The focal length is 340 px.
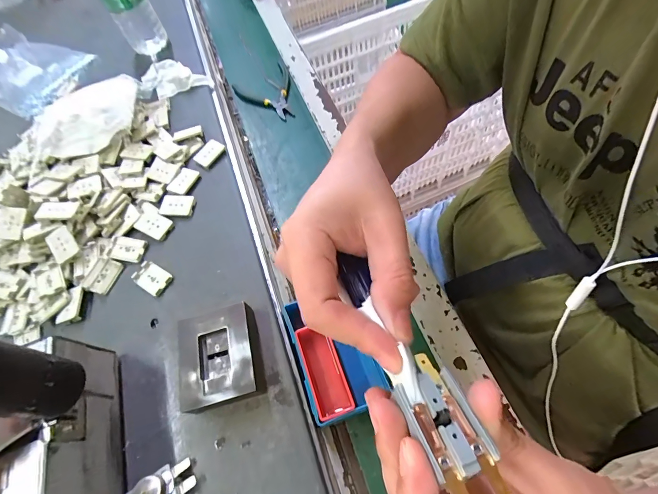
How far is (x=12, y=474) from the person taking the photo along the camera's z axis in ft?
0.736

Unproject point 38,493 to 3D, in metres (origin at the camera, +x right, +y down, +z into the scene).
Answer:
(-0.183, 0.156, 0.215)

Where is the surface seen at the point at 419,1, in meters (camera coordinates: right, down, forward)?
(0.227, -0.612, 0.849)

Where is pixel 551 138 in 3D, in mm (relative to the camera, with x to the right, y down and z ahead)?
(167, -81, 255)

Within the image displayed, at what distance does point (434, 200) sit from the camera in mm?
932

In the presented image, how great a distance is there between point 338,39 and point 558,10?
0.750 m

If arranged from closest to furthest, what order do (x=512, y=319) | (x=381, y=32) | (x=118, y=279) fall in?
(x=512, y=319) → (x=118, y=279) → (x=381, y=32)

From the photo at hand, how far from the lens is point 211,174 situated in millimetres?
430

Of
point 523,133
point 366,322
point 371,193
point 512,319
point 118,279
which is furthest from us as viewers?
point 118,279

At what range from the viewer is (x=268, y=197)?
451mm

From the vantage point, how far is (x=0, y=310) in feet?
1.225

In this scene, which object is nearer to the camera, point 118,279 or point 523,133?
point 523,133

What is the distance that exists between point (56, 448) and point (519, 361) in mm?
404

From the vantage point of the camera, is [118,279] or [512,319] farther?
[118,279]

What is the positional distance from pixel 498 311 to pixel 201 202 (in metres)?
0.354

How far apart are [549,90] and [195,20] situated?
0.609m

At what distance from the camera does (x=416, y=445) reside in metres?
0.130

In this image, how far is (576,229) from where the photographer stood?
27.7cm

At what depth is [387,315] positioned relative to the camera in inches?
6.11

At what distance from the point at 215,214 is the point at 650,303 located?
399 mm

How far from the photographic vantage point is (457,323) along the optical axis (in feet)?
1.103

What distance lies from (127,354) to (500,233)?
39.0 cm

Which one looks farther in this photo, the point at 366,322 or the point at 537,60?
the point at 537,60
